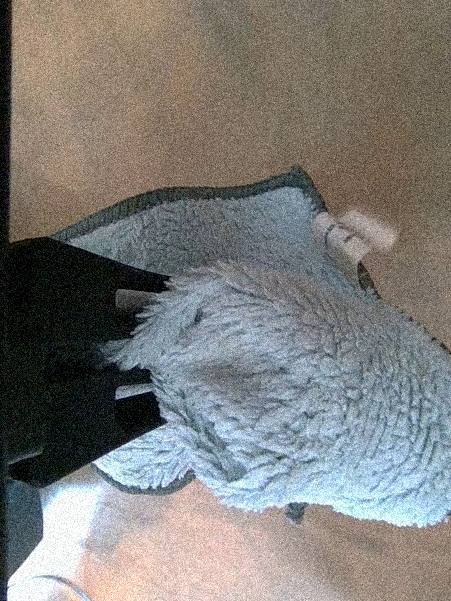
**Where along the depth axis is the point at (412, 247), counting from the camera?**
Approx. 23.8 cm.

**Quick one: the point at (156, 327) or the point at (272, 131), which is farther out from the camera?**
The point at (272, 131).

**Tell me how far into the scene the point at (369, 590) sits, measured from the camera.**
Approx. 33.8 cm.

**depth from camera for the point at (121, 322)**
Approx. 9.1 cm.

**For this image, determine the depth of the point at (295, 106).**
Approx. 24.2 cm.

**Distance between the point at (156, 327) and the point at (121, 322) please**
Approx. 0.8 cm.

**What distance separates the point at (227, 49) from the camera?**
Approx. 24.8 cm.

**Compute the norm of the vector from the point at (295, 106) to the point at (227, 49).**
Approx. 5.6 cm.

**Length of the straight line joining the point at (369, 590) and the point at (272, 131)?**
Approx. 37.0 cm.

